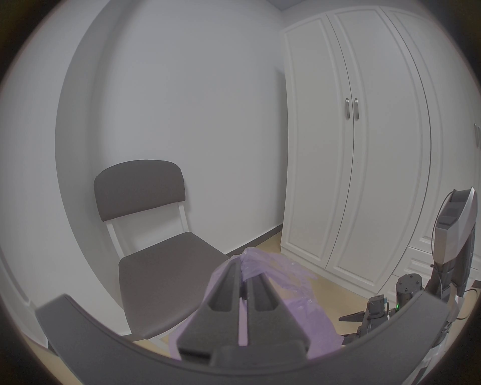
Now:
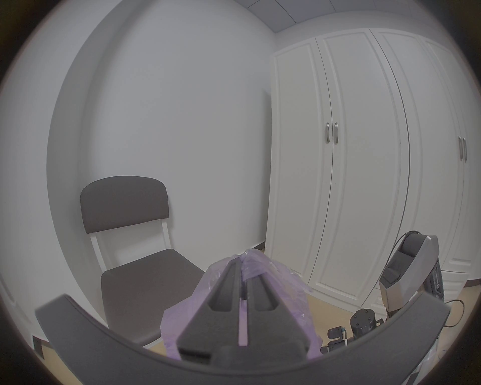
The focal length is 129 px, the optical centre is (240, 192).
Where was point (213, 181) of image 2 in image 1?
[229, 162]
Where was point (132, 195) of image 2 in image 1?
[147, 179]
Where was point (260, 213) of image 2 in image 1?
[277, 195]
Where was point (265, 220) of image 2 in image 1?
[281, 203]
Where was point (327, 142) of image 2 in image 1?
[347, 118]
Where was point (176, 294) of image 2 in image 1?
[196, 277]
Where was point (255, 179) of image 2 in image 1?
[271, 160]
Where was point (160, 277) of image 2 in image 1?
[178, 260]
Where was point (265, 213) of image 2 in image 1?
[282, 195]
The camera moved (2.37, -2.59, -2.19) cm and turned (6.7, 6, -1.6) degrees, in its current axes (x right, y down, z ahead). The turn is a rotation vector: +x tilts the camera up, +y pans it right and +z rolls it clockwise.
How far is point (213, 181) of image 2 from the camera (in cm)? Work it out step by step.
Same point in image 1: (229, 162)
Lens distortion: small
Without the rotation = (229, 162) rotated by (-6.7, -6, 1.6) degrees = (216, 177)
Disparity in y = 177 − 181 = -4 px, too small to triangulate
Depth by eye ≈ 81.7 cm
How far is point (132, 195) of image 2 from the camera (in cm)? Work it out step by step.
Same point in image 1: (147, 179)
Lens distortion: too large to triangulate
Depth by eye ≈ 44.8 cm
